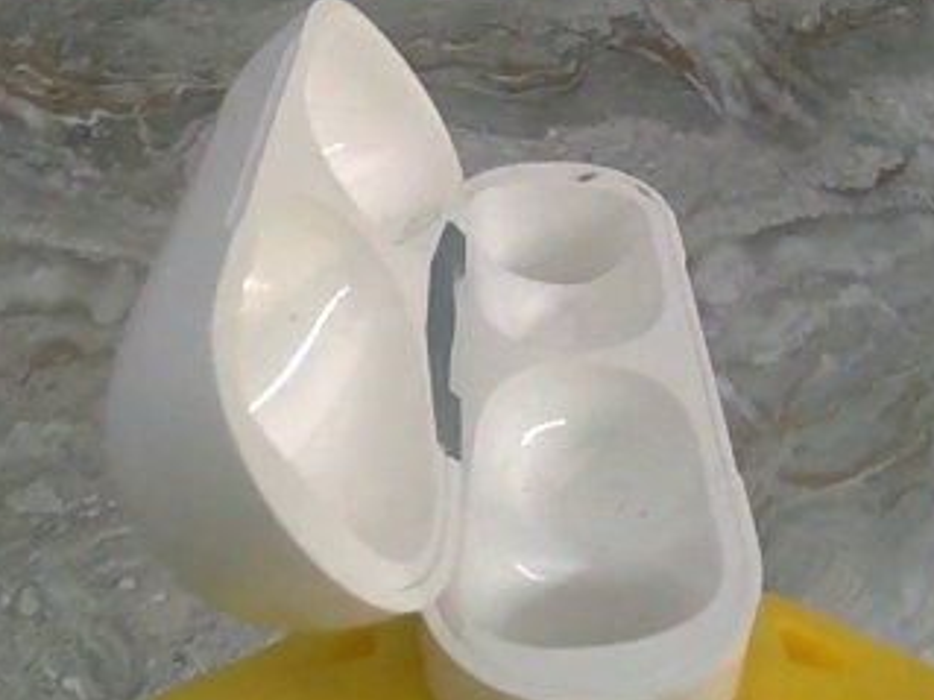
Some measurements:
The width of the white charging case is 44 mm.
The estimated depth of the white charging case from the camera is 75 mm.
